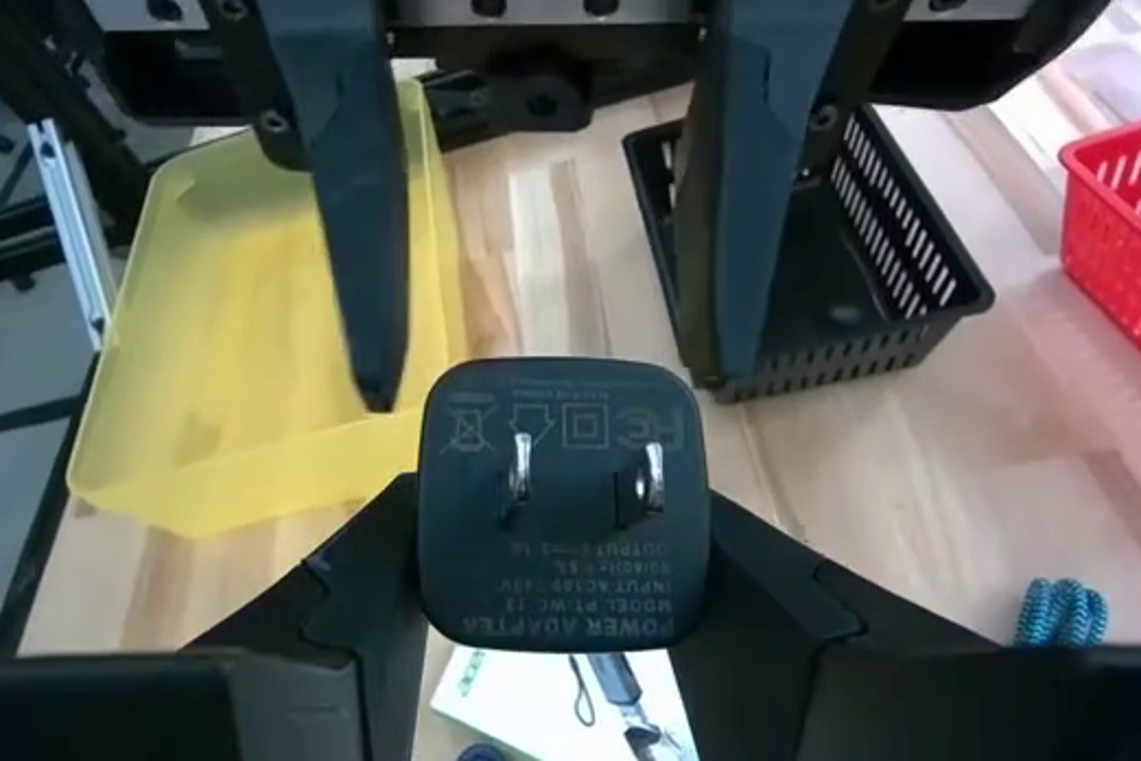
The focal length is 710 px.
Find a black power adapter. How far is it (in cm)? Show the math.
Location: (551, 514)
Endpoints: (563, 357), (563, 652)
Size in pixels = 652 - 357 = 295 px
Physical size ≈ 3.3 cm
Distance from the camera = focal length · physical size / size in pixels = 710 · 3.3 / 295 = 7.9 cm
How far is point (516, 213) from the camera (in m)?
0.435
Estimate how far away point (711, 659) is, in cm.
8.1
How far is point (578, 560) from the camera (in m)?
0.075
